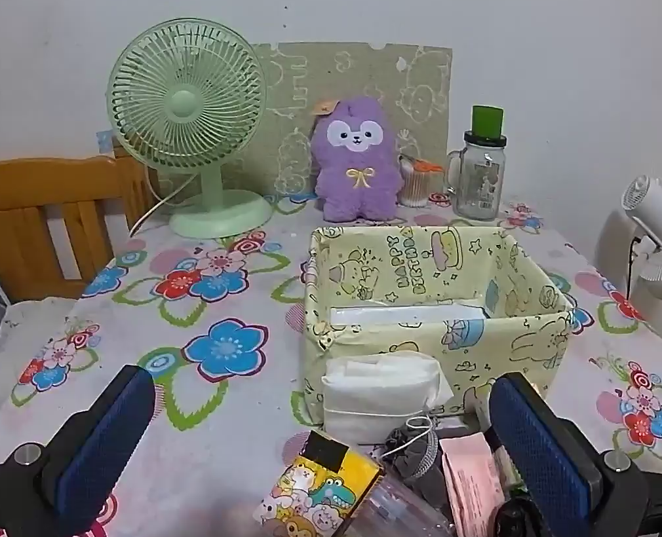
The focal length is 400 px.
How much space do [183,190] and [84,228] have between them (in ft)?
0.789

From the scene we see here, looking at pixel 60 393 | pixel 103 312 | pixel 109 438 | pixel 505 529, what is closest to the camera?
pixel 109 438

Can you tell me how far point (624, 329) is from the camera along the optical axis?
14.77 inches

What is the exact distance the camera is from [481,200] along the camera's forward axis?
624mm

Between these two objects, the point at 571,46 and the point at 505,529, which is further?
the point at 571,46

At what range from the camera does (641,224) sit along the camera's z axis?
65.5 cm

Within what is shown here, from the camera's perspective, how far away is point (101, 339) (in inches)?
14.69

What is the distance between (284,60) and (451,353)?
0.585m

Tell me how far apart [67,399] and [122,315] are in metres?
0.133

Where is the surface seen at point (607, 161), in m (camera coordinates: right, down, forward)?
(0.630, -0.236, 0.737)

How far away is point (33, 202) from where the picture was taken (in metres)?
0.687

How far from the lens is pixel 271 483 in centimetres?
25.0

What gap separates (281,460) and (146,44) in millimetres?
482

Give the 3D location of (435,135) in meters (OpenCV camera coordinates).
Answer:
(0.197, -0.248, 0.710)

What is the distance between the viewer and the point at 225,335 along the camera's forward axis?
0.390 metres

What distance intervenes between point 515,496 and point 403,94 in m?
0.651

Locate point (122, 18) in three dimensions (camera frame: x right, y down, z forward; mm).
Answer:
(-380, -456, 563)

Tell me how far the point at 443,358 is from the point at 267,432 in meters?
0.143

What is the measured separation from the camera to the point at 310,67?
0.642m

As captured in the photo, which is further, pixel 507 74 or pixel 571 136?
pixel 571 136

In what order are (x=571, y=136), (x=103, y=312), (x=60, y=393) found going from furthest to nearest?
1. (x=571, y=136)
2. (x=103, y=312)
3. (x=60, y=393)

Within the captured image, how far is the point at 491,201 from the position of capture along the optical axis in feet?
2.042
